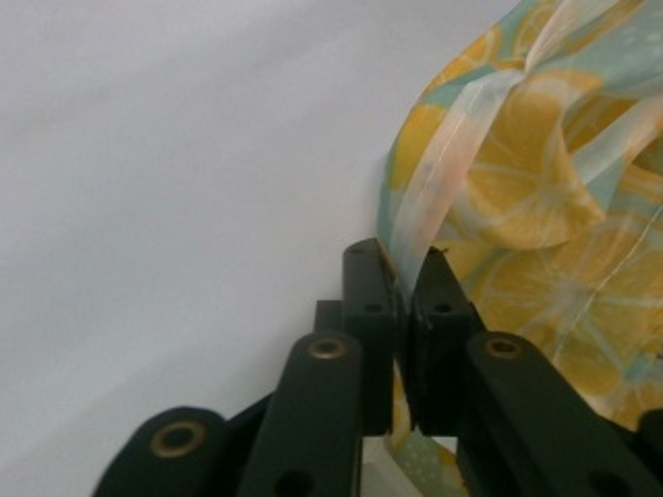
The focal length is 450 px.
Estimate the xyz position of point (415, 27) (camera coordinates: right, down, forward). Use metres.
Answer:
(0.046, -0.120, 0.242)

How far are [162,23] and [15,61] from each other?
2.21 inches

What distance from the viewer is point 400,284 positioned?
9.3 centimetres

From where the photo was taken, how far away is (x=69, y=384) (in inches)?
5.28

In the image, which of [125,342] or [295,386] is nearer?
[295,386]

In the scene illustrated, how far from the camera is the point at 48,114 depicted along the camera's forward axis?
15.7 centimetres

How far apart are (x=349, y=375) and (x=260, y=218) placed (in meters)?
0.12

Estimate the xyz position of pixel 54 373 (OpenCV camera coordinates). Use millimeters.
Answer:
(-81, 37, 134)

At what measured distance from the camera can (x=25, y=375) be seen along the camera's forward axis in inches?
5.16

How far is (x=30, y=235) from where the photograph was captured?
14.3 cm

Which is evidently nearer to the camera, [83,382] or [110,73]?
[83,382]

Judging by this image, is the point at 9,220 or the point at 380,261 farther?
the point at 9,220

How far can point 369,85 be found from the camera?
216 millimetres

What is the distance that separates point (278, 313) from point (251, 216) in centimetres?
3.9

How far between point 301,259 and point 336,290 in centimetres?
1.8

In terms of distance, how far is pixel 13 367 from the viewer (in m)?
0.13

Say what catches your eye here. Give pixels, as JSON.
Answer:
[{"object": "lemon cloth", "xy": [568, 208]}]

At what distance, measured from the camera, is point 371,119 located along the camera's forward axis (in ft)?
0.69
